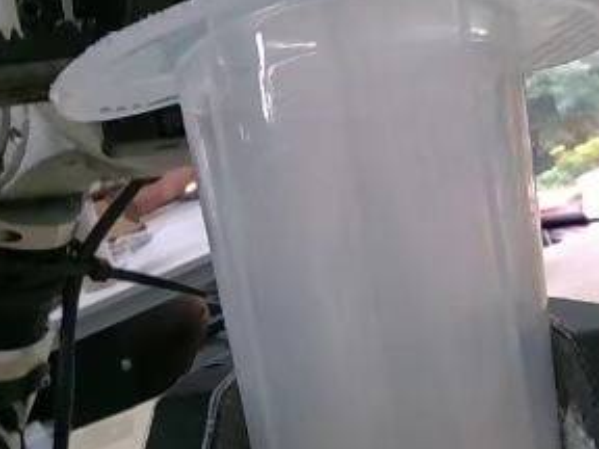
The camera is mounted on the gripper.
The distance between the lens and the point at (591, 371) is 2.8 in.
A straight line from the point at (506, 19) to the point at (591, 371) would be 1.3 in long.
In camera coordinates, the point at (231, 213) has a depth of 3.2 in.
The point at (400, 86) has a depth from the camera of 3.0 in.
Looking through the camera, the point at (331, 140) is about 3.0 in away.
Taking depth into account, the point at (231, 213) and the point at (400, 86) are 0.8 in apart.
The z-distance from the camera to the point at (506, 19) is 3.1 in.
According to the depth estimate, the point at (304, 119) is 3.0 in from the camera.
